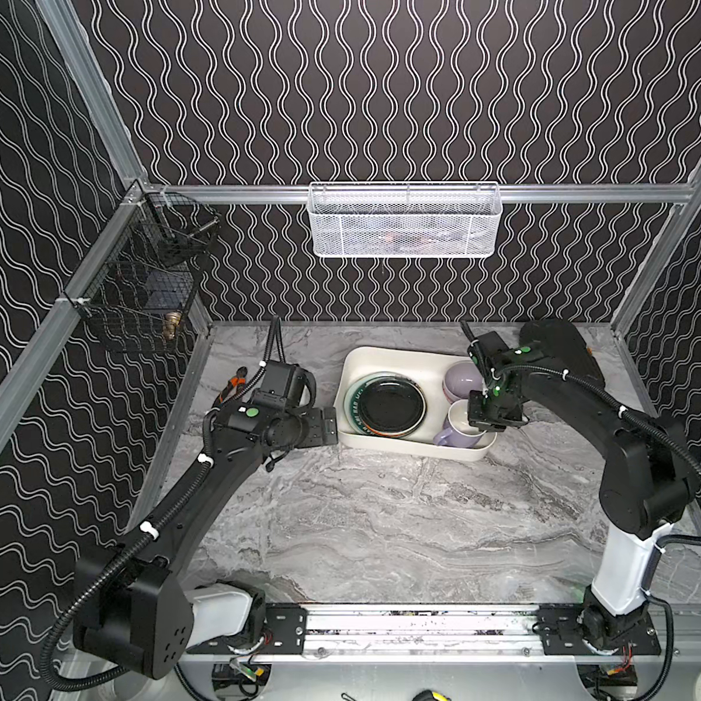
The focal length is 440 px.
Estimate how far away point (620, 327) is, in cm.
124.0
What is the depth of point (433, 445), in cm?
88.9
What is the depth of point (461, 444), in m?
0.911
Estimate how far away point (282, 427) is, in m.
0.604
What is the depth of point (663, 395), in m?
1.079
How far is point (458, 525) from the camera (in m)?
0.879
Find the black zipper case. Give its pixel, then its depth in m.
(568, 341), 1.110 m
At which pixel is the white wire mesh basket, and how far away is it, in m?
(458, 224), 0.963 m
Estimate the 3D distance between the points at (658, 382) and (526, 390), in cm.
64.9
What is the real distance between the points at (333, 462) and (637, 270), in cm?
90.5
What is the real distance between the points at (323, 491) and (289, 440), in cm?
28.5
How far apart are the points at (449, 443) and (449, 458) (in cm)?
7.2
